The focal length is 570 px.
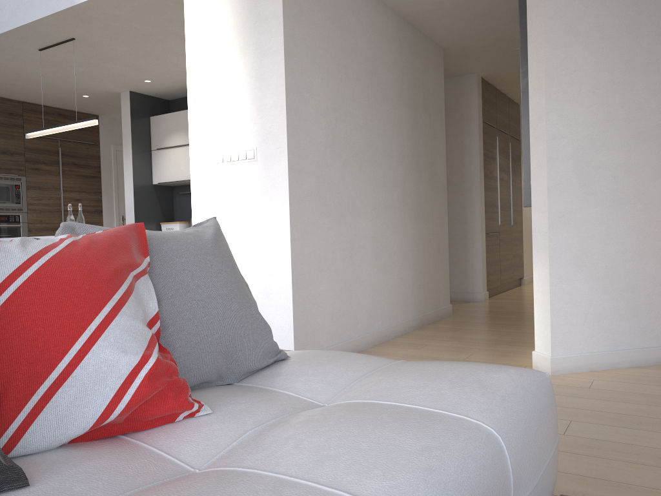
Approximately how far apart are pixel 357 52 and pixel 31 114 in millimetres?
4846

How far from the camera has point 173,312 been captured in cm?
131

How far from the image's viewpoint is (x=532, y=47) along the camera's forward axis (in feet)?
10.3

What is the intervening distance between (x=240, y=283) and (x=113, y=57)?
4587mm

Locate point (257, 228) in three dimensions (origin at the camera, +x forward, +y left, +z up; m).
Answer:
(3.32, 0.42, 0.11)

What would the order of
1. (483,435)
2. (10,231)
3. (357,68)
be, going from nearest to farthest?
1. (483,435)
2. (357,68)
3. (10,231)

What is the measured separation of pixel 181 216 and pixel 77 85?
182 centimetres

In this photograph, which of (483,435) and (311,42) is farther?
(311,42)

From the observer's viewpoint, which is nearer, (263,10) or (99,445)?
(99,445)

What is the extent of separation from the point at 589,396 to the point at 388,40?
2.92 metres

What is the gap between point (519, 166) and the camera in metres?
7.85

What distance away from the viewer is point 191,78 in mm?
3551

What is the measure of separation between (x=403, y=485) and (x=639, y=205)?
9.55 feet

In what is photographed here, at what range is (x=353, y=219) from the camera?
3.82m

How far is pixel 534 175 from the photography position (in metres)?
3.16

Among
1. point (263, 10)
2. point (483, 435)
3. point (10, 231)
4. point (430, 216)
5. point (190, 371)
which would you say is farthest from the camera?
point (10, 231)

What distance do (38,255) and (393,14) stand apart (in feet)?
12.9

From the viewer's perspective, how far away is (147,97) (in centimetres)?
672

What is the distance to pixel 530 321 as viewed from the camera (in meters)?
4.87

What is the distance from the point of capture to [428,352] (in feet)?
12.3

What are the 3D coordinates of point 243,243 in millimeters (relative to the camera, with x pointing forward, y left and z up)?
(3383, 517, 25)

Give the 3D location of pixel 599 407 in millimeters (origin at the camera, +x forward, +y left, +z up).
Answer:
(2488, -1171, -694)

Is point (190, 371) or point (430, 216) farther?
point (430, 216)
